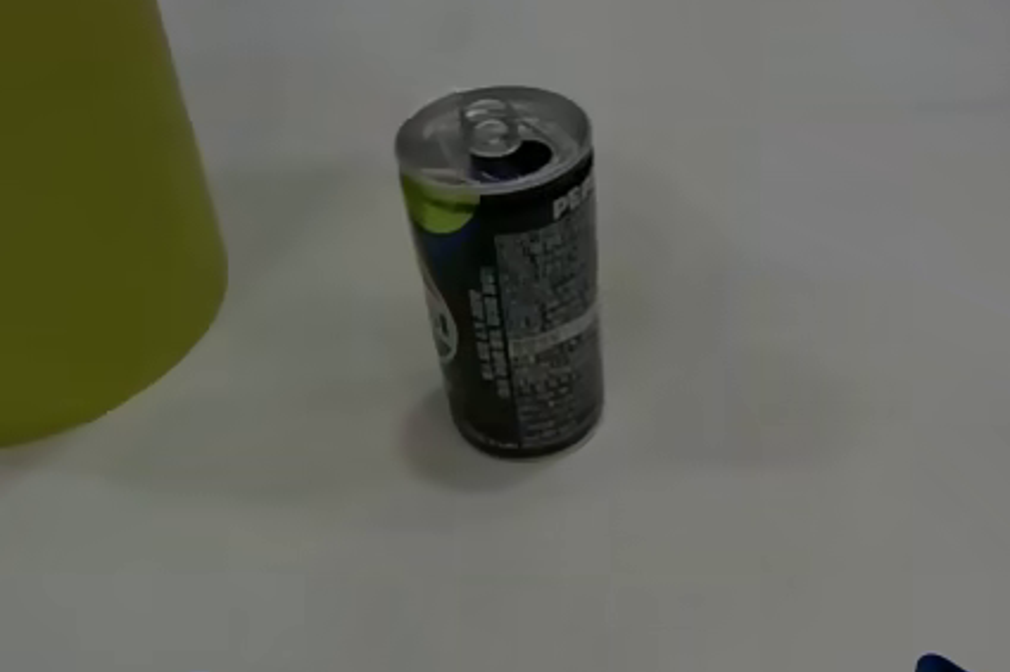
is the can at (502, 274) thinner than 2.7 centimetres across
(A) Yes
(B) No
B
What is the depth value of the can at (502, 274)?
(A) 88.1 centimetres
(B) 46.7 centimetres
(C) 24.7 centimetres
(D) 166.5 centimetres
C
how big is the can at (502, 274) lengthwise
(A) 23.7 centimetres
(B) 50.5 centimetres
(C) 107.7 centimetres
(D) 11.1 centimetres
D
